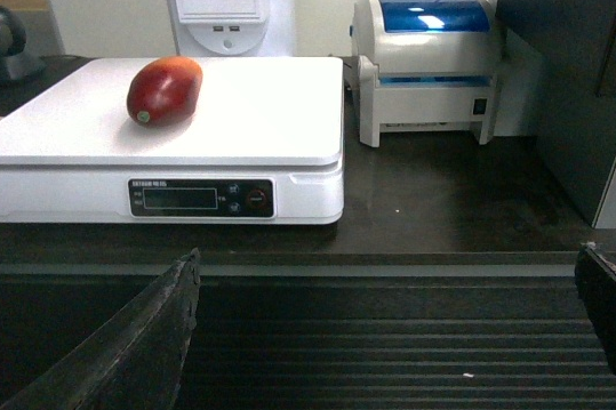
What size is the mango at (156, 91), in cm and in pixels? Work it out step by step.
Real size ≈ 6.3 cm
Edge pixels: (128, 91), (199, 91)
Size in the image = 199 - 128 = 71 px
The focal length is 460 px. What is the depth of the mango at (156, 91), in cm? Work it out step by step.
Distance from the camera = focal length · real size / size in the image = 460 · 6.3 / 71 = 40.8 cm
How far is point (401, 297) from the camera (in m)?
0.446
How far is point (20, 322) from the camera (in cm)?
45.9
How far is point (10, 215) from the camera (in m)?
0.424
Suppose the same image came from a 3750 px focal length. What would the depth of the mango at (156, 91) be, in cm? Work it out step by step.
Distance from the camera = focal length · real size / size in the image = 3750 · 6.3 / 71 = 332.7 cm
